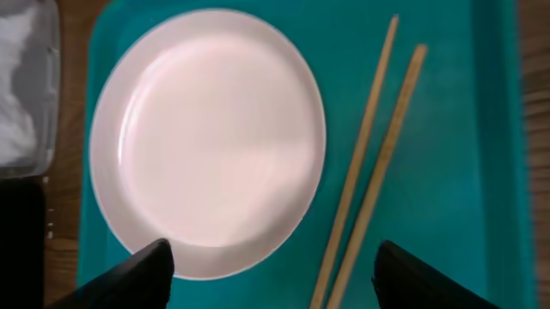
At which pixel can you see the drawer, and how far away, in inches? I'd need a view that shows the drawer, and this one doesn't.
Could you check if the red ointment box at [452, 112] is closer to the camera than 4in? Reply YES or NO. This photo doesn't show any red ointment box.
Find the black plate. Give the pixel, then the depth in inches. I'd need a view that shows the black plate, and this one doesn't.
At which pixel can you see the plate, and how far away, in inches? [206, 141], 8.3in
